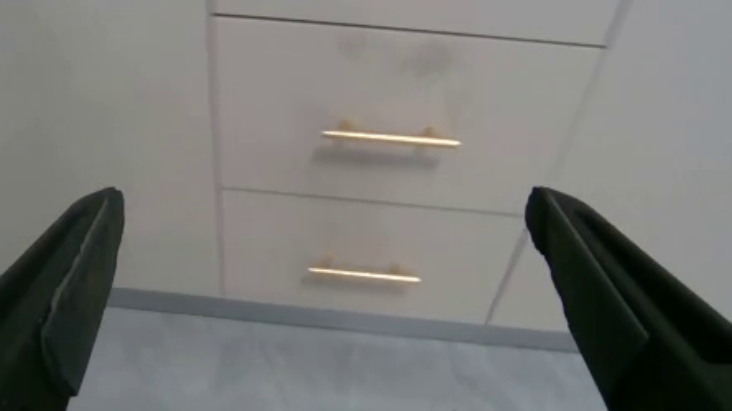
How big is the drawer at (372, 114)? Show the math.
Actual size ≈ 39.1 cm
Opposite edges: (219, 101), (564, 131)
Apparent size = sqrt((564 - 219)^2 + (131 - 101)^2) = 346 px
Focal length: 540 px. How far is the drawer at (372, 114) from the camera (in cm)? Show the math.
Distance from the camera = focal length * actual size / apparent size = 540 * 39.1 / 346 = 61.0 cm
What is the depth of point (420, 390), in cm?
80.8
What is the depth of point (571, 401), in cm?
80.7
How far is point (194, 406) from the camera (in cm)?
77.3
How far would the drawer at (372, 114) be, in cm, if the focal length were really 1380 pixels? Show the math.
Distance from the camera = focal length * actual size / apparent size = 1380 * 39.1 / 346 = 155.9 cm
